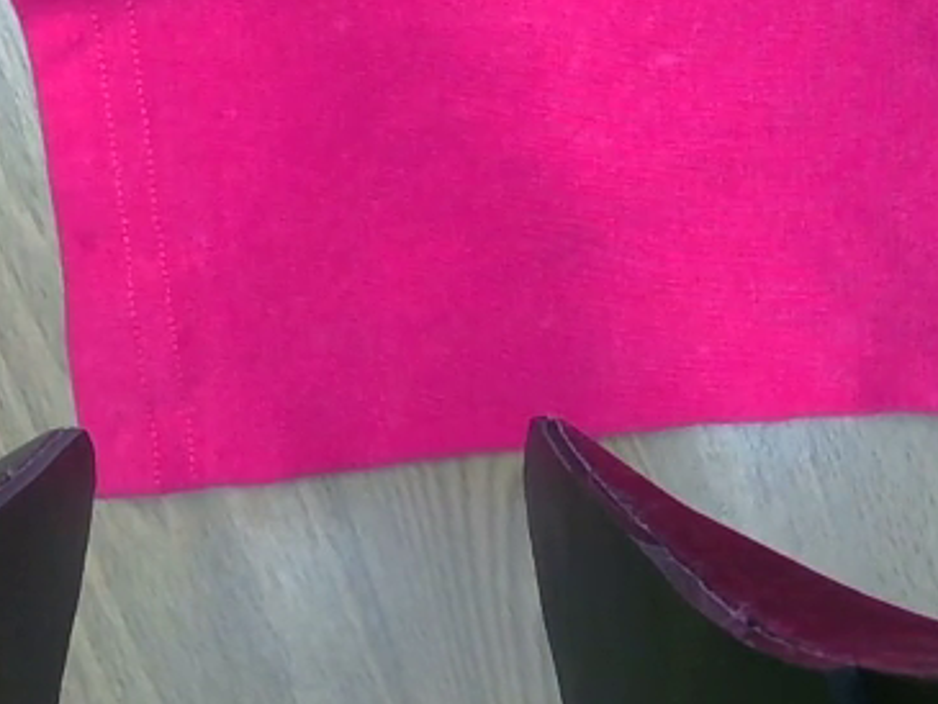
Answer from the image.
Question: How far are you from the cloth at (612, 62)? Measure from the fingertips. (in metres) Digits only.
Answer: 0.10

